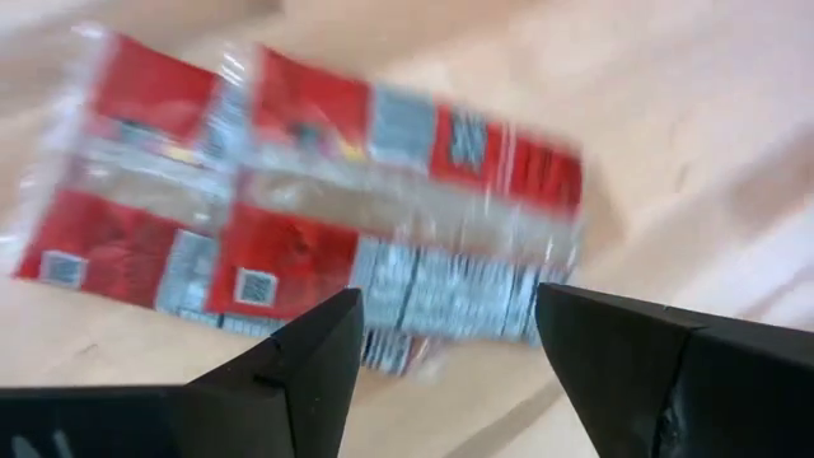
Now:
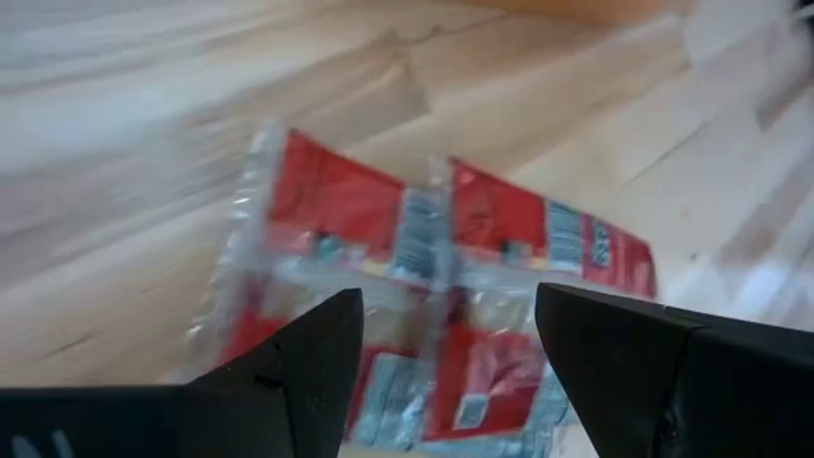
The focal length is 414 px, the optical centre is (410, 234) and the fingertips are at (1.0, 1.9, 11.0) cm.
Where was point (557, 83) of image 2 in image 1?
out of view
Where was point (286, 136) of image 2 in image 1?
[114, 40]
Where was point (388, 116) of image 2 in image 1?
[231, 17]
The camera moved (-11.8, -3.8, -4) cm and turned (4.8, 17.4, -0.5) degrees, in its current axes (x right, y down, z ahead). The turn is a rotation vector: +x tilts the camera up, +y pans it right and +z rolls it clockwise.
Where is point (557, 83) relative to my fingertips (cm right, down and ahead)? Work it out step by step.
Match in image 1: out of view, so can't triangulate
Depth ≈ 27.3 cm
Right of the camera = (x − centre x) × depth / focal length = (557 − 410) × 27.3 / 414 = 9.7 cm
Down from the camera = (y − centre y) × depth / focal length = (83 − 234) × 27.3 / 414 = -10.0 cm
From the fingertips = (right, down, depth) − fingertips = (9.7, -10.0, 27.3) − (1.0, 1.9, 11.0) = (8.7, -11.9, 16.3) cm
Is that point where the fingertips would close? no
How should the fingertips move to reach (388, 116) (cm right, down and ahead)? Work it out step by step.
Match in image 1: (231, 17)
Lens distortion: small
Corrected for the turn = (231, 17) rotated by (-4.8, -17.4, 0.5) degrees = (69, 19)
Disparity in x = 69 − 388 = -319 px
Pixels from centre = 69 − 410 = -341 px
Depth = (focal length × move right − pixels from centre × move ahead) / disparity = (414 × (-11.8) − (-341) × (-4)) / (-319) = (-4885.2 − 1364) / (-319) = -6249.2 / (-319) = 19.6 cm
Right of the camera = (x − centre x) × depth / focal length = (388 − 410) × 19.6 / 414 = -1.0 cm
Down from the camera = (y − centre y) × depth / focal length = (116 − 234) × 19.6 / 414 = -5.6 cm
From the fingertips = (right, down, depth) − fingertips = (-1.0, -5.6, 19.6) − (1.0, 1.9, 11.0) = (-2.0, -7.5, 8.6) cm
Is that point where the fingertips would close? no
